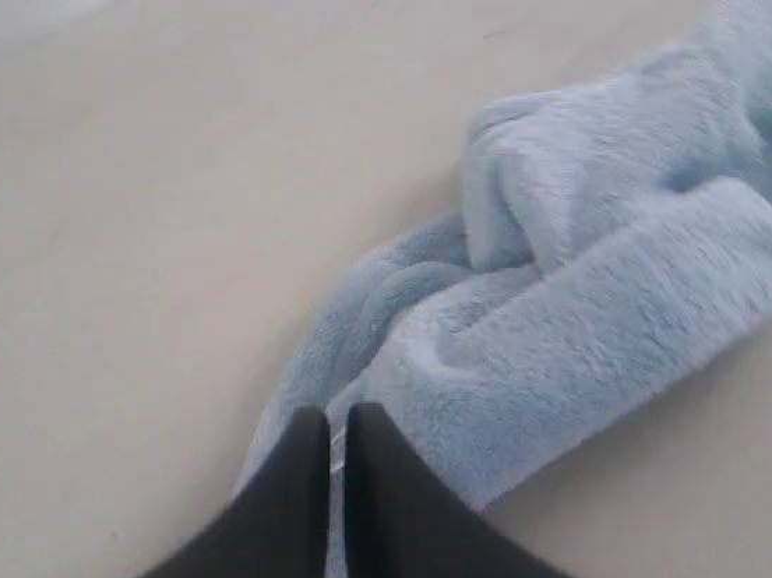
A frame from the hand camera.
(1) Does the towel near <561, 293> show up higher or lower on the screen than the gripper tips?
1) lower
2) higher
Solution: 2
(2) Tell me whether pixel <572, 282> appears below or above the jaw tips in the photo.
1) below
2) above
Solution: 2
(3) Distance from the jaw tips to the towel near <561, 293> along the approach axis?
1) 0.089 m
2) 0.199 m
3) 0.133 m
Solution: 3
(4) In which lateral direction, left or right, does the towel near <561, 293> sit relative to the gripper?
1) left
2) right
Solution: 2
